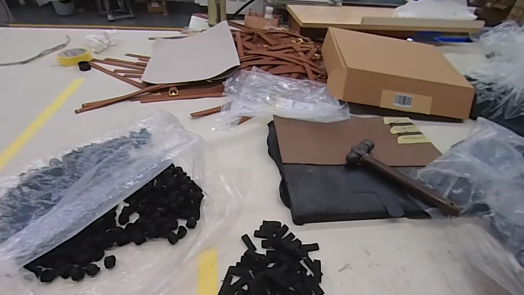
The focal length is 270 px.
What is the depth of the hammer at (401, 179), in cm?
49.1
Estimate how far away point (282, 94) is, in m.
0.656
